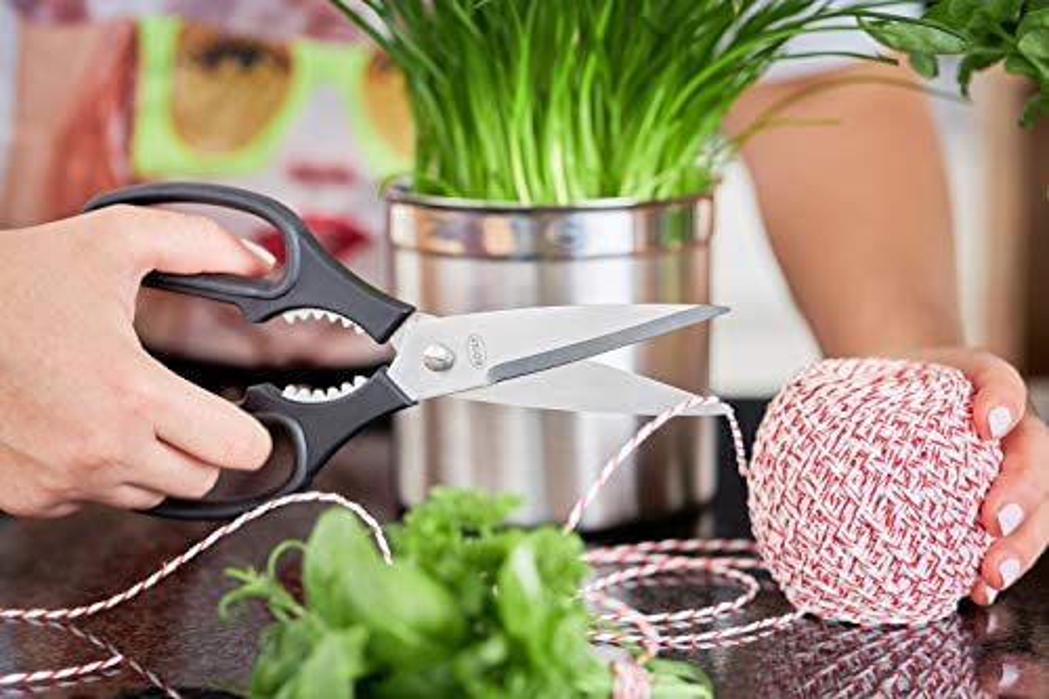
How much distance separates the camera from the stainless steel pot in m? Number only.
0.829

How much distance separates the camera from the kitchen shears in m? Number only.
0.784

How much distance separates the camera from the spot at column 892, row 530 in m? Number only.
0.741

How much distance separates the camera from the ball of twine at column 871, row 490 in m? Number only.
0.739

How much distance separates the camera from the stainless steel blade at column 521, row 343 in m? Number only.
0.782

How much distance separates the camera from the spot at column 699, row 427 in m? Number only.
0.879

